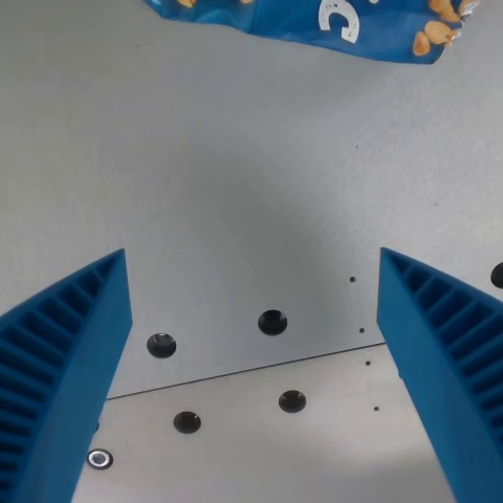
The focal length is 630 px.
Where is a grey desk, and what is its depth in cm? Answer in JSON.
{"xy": [233, 168], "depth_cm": 34.4}
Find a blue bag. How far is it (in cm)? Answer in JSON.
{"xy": [310, 23], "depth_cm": 29.7}
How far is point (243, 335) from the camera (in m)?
0.390
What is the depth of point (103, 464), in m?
0.432
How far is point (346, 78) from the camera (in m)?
0.325
